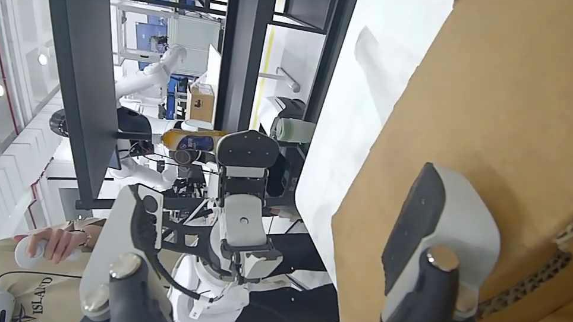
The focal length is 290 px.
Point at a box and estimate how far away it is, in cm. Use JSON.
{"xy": [200, 92], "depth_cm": 174.8}
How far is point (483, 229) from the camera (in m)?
0.077
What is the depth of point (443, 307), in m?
0.066
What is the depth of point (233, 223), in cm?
28.1
